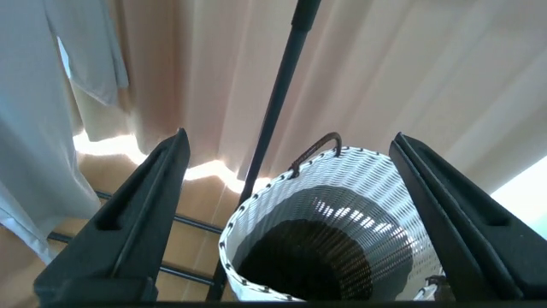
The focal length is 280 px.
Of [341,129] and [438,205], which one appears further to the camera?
[341,129]

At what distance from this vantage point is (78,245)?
0.305ft

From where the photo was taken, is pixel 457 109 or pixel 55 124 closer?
pixel 55 124

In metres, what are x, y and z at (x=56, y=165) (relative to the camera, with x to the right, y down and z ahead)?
(-0.426, 0.016, 0.541)

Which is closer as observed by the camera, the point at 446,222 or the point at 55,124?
the point at 446,222

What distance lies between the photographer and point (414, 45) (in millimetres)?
642

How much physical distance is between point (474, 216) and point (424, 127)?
791 mm

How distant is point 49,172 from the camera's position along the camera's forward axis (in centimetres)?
54.1

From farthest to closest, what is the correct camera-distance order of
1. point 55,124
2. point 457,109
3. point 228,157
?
point 228,157
point 457,109
point 55,124

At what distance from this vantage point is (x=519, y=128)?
739mm

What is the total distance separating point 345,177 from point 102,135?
2.789 feet

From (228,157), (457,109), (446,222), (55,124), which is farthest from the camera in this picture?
(228,157)

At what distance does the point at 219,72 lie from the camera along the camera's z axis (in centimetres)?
75.0

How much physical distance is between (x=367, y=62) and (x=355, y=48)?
5.1 cm

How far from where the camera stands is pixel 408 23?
610 millimetres

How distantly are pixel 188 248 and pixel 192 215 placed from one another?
0.375 feet

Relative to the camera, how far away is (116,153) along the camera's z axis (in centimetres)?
98.3

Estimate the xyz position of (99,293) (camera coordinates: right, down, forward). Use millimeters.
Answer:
(-50, 39, 79)

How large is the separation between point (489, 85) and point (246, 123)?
649 mm

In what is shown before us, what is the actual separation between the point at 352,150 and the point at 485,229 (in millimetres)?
585

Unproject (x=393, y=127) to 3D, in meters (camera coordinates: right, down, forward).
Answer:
(0.350, -0.084, 0.802)

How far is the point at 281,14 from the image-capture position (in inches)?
24.59

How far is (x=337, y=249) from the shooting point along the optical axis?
855 mm
